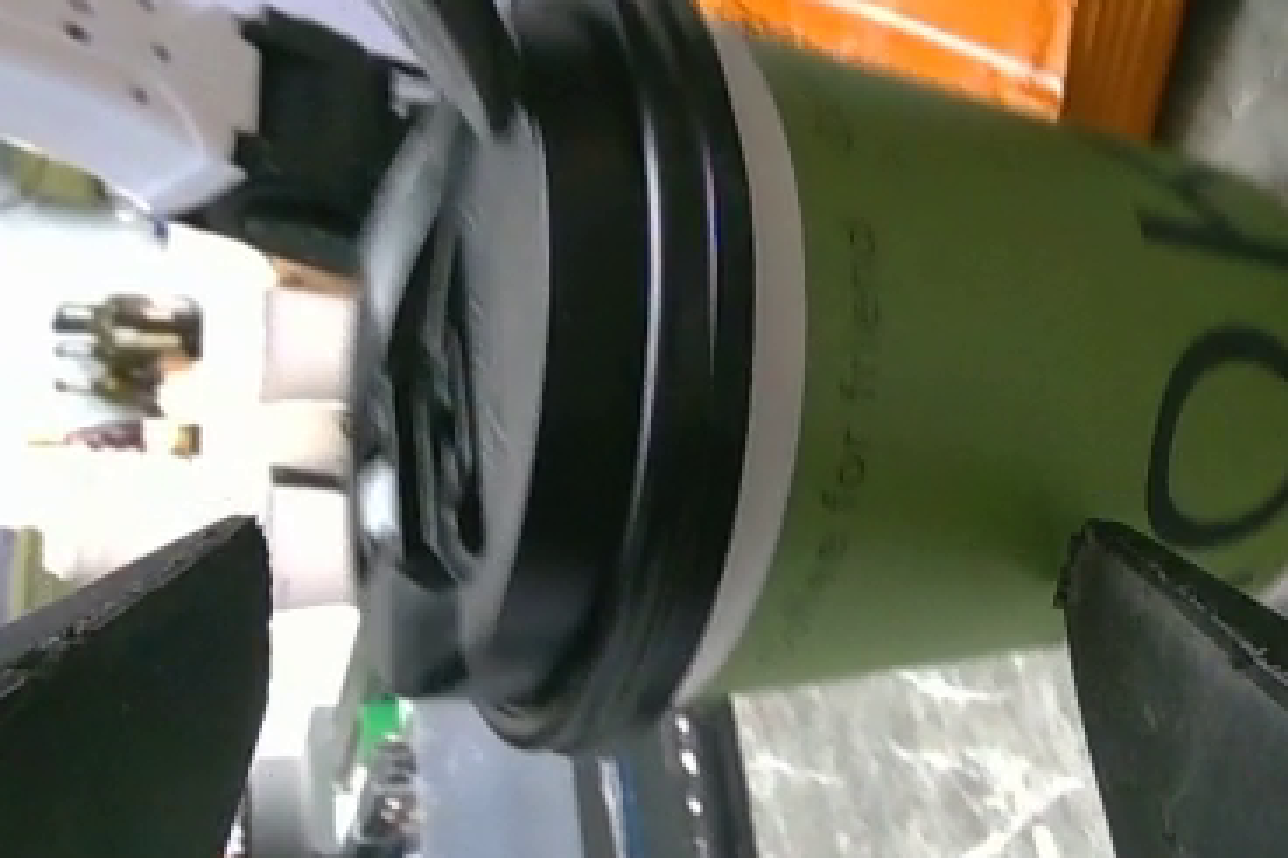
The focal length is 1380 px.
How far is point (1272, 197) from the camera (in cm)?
18.0
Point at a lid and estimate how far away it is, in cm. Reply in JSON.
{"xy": [547, 418], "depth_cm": 12.4}
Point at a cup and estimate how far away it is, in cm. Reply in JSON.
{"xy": [789, 383], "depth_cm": 12.7}
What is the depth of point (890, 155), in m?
0.139
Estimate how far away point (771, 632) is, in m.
0.138
